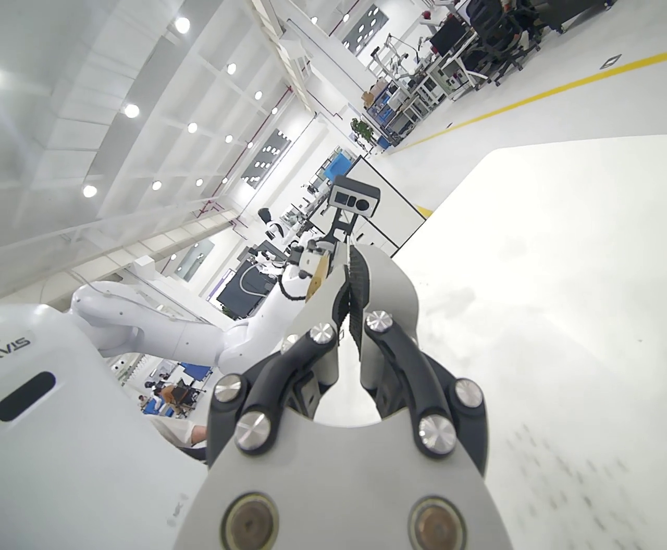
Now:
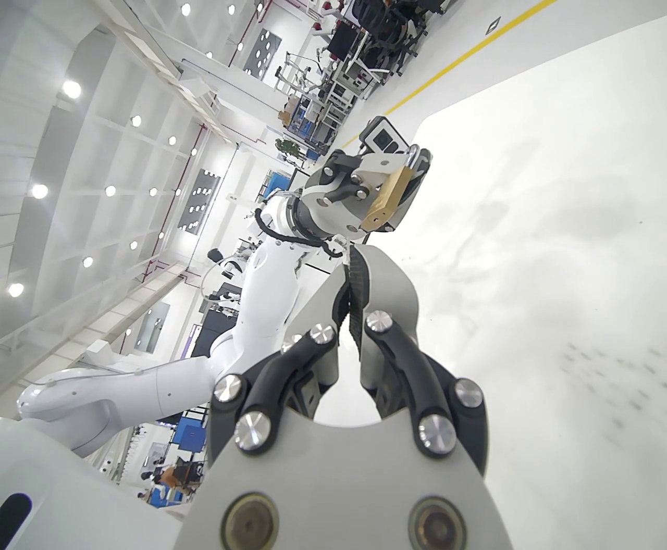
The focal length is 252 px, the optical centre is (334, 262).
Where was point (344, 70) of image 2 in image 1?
[441, 66]
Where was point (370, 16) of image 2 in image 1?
[484, 17]
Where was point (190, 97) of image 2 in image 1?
[286, 58]
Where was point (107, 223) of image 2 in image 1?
[180, 157]
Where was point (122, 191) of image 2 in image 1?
[202, 131]
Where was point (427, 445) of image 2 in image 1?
on the gripper
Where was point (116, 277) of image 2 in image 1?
[176, 207]
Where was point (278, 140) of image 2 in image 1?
[355, 120]
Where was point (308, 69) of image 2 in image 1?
[406, 55]
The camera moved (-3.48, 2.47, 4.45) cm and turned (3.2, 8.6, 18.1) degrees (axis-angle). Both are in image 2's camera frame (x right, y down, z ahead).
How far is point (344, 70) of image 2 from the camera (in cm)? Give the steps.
In image 1: (441, 66)
Lens distortion: too large to triangulate
Depth ≈ 402.9 cm
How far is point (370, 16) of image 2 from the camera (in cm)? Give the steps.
In image 1: (484, 17)
Lens distortion: too large to triangulate
Depth ≈ 304.1 cm
